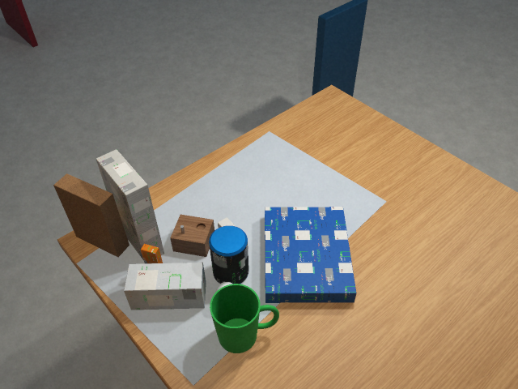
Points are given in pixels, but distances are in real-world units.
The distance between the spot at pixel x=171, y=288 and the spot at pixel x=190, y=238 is 14.0 cm.
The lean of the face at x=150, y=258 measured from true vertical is 0°.
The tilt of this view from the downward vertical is 43°.
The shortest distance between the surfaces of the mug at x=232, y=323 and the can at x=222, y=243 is 6.2 cm.
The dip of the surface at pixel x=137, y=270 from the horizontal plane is 0°.
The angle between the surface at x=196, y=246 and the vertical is 1°.
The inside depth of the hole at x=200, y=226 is 0.6 cm.
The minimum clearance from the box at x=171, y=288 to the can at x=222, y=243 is 1.8 cm.
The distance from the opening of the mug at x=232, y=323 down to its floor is 10.4 cm.
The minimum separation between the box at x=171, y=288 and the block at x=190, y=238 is 6.3 cm.
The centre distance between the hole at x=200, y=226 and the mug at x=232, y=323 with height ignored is 24.0 cm.
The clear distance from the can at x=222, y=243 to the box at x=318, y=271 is 3.3 cm.
